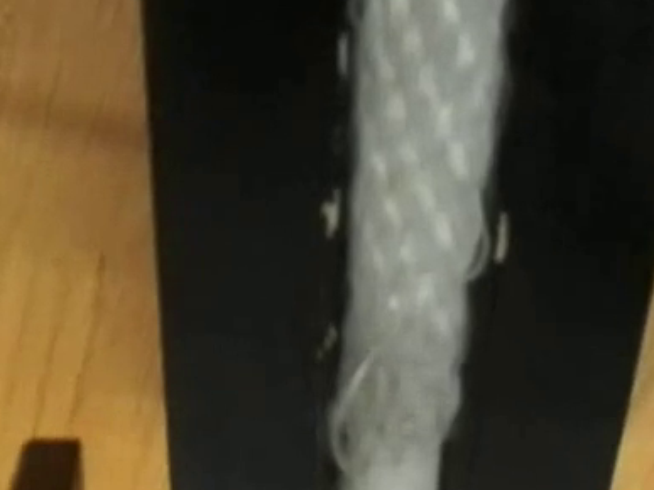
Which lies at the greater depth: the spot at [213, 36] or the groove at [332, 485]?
groove at [332, 485]
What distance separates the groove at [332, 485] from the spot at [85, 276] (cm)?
7.5
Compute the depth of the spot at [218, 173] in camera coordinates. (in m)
0.161
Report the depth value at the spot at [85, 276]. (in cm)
23.3
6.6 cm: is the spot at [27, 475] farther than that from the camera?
Yes
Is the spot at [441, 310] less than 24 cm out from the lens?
Yes
